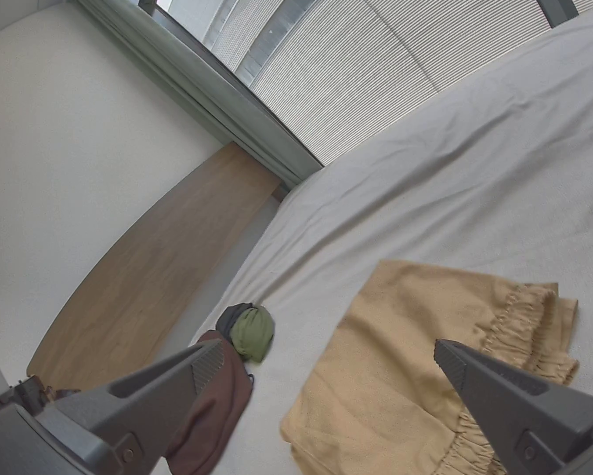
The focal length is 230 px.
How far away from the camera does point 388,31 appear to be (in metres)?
0.668

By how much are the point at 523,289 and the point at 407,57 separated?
3.316ft

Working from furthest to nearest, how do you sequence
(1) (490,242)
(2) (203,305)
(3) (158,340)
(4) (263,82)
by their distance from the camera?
(4) (263,82) > (2) (203,305) > (3) (158,340) > (1) (490,242)

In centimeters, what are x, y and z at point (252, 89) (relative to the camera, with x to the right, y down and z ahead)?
(-26.6, -81.5, 113.0)

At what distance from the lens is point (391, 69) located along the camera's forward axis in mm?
773

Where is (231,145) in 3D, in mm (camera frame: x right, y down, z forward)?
(-392, -536, 1279)

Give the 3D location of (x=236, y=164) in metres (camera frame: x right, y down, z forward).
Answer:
(-0.350, -0.411, 1.258)

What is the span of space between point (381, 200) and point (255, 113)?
96.1cm

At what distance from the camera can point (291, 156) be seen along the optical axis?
121.8cm

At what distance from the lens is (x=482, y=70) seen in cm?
49.1

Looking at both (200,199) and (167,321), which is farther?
(200,199)

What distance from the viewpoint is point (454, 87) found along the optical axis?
58.2 cm

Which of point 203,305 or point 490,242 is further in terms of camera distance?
point 203,305

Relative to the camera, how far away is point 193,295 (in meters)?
0.924

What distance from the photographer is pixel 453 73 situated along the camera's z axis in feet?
2.168

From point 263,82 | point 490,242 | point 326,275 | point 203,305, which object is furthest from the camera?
point 263,82

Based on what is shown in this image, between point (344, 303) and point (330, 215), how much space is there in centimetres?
32.6

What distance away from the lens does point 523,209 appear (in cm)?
17.7

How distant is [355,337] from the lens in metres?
0.227

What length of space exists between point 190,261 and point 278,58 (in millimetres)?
1045

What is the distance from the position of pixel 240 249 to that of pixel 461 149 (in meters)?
1.008

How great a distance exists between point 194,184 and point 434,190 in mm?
1074
